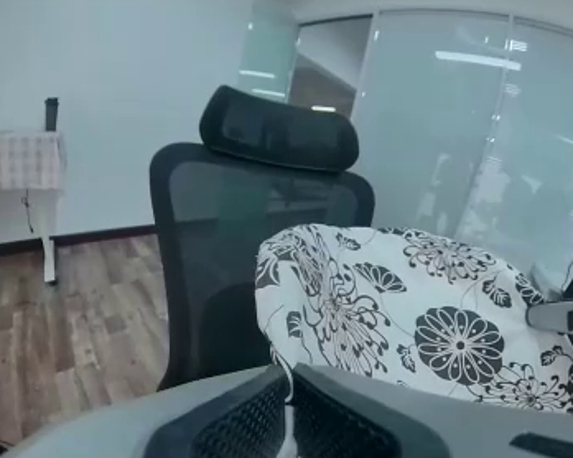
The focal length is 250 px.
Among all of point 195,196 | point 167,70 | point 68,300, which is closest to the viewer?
point 195,196

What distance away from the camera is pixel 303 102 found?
253.9cm

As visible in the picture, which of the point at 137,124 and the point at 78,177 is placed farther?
the point at 137,124

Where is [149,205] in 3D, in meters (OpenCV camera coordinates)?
(-1.182, -0.216, 1.979)

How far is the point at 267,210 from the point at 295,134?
189mm

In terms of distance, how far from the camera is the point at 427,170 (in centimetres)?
172.3

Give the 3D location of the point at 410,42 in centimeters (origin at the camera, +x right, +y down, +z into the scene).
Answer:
(99.0, -150.0, 163.0)

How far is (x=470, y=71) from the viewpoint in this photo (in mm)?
1390

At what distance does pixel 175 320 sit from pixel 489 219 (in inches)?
75.51

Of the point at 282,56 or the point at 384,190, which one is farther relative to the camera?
the point at 282,56

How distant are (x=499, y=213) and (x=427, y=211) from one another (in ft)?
1.70

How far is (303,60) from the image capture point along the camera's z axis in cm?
242.3

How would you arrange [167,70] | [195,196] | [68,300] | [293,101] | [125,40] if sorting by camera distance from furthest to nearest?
[293,101]
[167,70]
[125,40]
[68,300]
[195,196]

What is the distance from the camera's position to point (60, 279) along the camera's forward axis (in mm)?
1241

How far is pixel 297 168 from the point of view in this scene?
0.56 m

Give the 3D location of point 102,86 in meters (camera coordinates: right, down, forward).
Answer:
(-1.257, -1.008, 1.366)

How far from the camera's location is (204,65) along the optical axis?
182.5 cm

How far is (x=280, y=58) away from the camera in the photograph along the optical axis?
2.31 m

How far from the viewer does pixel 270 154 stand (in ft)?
1.75

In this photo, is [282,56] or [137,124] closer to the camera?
[137,124]

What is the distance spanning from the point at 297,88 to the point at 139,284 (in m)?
2.44

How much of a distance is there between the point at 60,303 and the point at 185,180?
52.77 inches

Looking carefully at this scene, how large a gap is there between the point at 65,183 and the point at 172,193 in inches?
66.94
